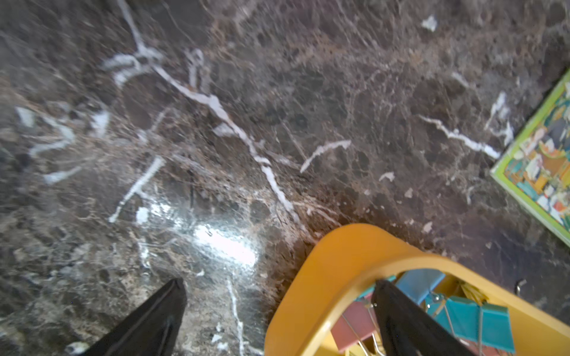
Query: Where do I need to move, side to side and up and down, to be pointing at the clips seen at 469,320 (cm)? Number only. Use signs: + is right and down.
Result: [14.5, 7.0]
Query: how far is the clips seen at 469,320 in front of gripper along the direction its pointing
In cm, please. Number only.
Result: 2.6
